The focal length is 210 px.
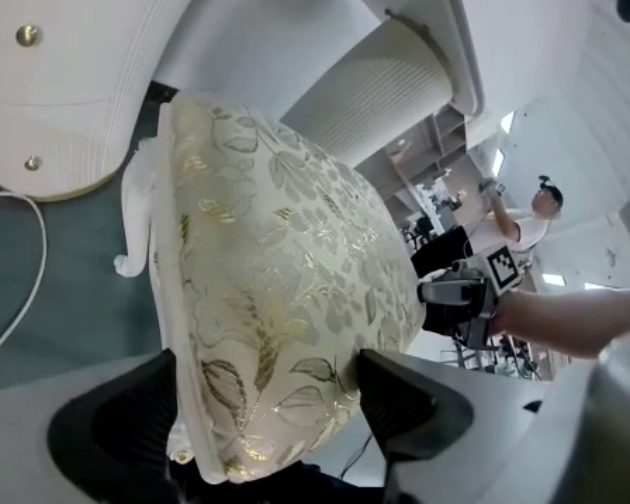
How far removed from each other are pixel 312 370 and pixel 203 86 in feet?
3.011

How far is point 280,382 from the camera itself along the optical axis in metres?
0.094

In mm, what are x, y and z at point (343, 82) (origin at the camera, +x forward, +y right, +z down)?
(480, 94, -443)

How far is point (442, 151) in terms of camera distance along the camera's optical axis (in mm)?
1490

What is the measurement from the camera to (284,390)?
0.094 m

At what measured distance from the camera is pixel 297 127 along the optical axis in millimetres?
586

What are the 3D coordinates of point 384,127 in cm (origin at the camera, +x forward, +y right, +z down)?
(51.6, 19.3, -32.3)

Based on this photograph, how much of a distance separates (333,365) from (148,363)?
3.68 inches

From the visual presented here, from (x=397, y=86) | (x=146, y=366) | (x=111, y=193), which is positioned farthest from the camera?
(x=397, y=86)

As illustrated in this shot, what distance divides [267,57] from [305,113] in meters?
0.317

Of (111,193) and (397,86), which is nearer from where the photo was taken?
(111,193)

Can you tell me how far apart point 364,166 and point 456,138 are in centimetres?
86.1

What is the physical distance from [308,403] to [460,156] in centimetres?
216.9

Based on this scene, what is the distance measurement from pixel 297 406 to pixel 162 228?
11.3 cm

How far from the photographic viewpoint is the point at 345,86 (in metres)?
0.483

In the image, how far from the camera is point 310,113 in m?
0.553

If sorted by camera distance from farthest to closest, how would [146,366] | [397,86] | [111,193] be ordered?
[397,86] > [111,193] > [146,366]

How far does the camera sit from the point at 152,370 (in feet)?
0.209

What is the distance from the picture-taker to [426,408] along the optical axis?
0.065m

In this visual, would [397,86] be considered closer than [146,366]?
No

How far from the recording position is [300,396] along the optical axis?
0.097 m

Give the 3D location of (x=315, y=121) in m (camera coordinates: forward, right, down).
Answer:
(0.551, 0.013, -0.367)
